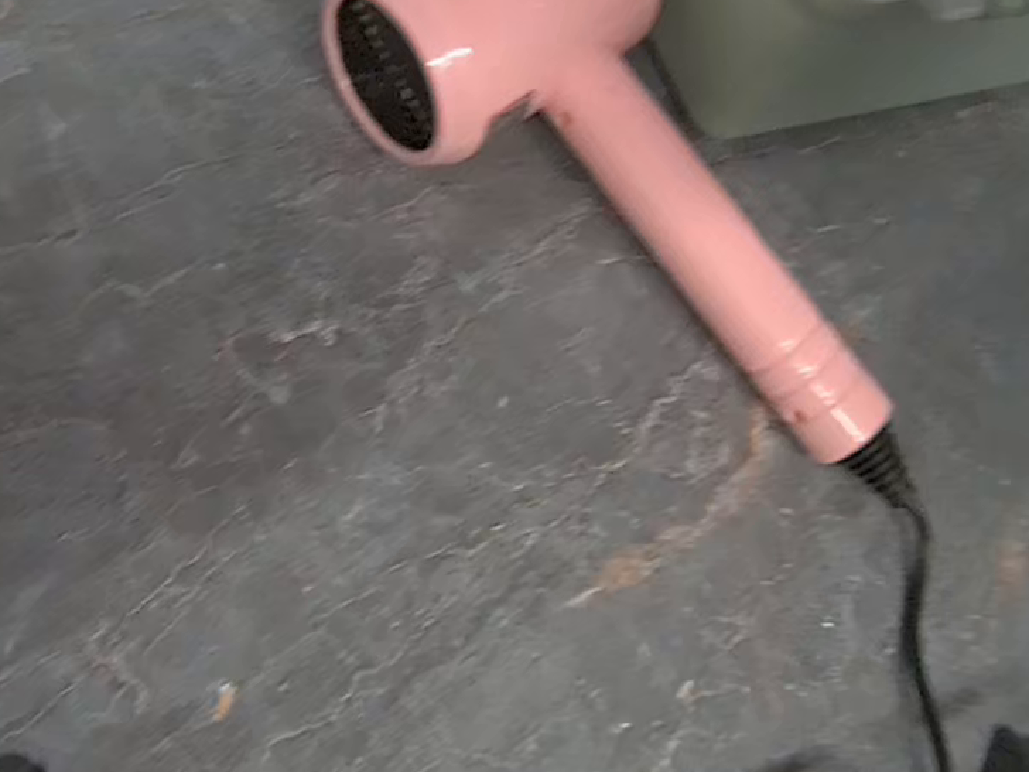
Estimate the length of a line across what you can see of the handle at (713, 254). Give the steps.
Physical size ≈ 16.3 cm
Edges: (565, 65), (862, 445)
Size in pixels = √((862 - 565)² + (445 - 65)²) = 482 px
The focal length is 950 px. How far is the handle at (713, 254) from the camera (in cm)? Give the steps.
Depth = focal length × physical size / size in pixels = 950 × 16.3 / 482 = 32.1 cm
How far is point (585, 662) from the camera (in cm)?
29.5
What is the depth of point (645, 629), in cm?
30.6
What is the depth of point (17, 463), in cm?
26.8
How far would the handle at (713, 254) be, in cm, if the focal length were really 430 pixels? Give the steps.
Depth = focal length × physical size / size in pixels = 430 × 16.3 / 482 = 14.5 cm
